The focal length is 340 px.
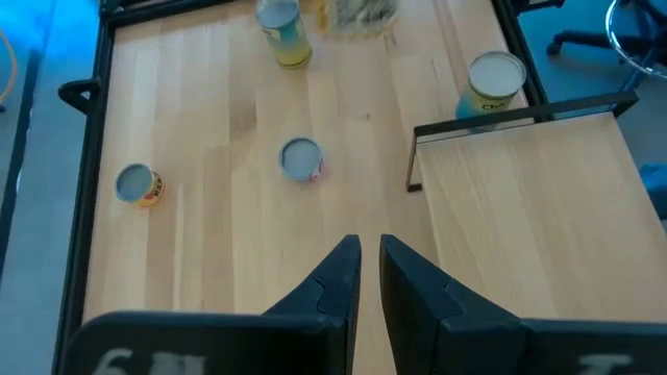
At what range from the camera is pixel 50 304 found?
1465mm

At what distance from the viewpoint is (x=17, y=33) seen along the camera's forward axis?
6.738ft

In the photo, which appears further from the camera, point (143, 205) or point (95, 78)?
point (95, 78)

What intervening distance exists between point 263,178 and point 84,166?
32.0 centimetres

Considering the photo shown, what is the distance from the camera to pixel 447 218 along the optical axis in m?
0.33

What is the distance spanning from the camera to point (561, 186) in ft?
1.05

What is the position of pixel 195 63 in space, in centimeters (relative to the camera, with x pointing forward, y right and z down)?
(62.6, -26.4, -23.9)

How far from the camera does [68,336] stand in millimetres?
486

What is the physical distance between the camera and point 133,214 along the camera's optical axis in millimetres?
546

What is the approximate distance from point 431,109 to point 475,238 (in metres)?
0.27

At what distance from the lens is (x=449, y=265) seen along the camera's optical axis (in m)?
0.31

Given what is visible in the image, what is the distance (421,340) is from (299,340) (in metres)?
0.04

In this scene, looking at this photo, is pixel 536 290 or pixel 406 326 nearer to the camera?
pixel 406 326

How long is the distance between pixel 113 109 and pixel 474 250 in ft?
2.15

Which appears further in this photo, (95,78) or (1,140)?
(1,140)

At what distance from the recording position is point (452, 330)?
0.05 meters

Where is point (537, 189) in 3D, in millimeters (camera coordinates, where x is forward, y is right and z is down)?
(324, 194, -2)

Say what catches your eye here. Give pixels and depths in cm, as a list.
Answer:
- red-labelled can [300,159]: 50.6 cm
